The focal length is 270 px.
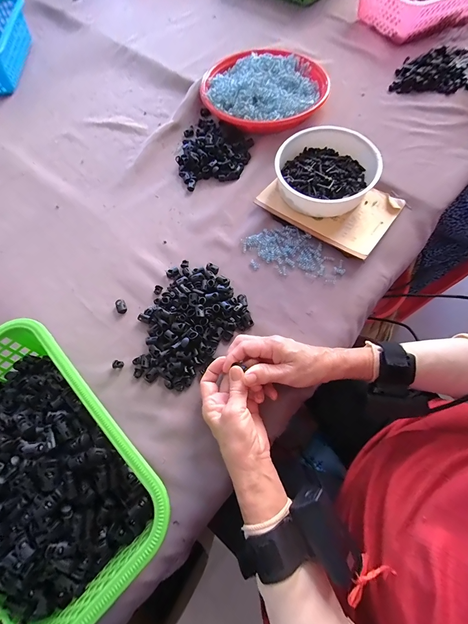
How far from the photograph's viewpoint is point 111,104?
61.7 cm

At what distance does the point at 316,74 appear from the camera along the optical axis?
57.1 centimetres

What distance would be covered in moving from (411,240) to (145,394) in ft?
1.54

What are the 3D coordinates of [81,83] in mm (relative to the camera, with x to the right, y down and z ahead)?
(-363, -546, 652)

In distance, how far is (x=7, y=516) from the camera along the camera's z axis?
0.887 feet

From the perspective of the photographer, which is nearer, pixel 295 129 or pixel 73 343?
pixel 73 343

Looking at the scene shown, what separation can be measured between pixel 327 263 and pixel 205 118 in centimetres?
41.4

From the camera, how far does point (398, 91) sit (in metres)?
0.58

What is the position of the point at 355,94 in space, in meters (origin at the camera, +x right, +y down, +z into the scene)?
(0.257, -0.461, 0.582)

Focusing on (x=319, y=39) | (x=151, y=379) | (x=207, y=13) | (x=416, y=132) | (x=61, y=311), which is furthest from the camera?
(x=207, y=13)

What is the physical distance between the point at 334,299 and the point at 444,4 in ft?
2.51

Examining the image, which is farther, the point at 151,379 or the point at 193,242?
the point at 193,242

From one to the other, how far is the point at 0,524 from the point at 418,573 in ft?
1.29

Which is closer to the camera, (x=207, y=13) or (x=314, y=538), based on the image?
(x=314, y=538)

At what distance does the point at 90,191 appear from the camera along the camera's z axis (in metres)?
0.51

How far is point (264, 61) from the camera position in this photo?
56.9 cm

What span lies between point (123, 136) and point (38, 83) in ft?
1.03

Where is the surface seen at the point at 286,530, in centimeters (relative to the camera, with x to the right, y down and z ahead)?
(4.9, 20.1, 25.0)

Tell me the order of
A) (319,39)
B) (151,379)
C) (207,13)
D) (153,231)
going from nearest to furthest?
(151,379) < (153,231) < (319,39) < (207,13)

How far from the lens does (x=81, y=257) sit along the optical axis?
454mm

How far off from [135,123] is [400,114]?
0.54 metres

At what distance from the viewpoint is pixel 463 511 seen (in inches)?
9.49

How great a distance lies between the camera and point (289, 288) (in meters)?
0.42
